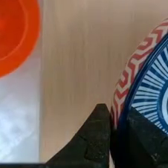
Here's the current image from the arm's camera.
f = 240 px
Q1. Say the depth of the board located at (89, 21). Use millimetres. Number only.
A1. 280

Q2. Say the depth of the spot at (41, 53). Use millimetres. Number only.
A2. 276

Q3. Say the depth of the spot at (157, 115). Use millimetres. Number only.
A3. 136

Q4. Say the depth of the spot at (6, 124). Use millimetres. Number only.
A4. 286

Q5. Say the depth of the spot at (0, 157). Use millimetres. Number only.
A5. 293

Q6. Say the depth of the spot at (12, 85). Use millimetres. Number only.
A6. 277

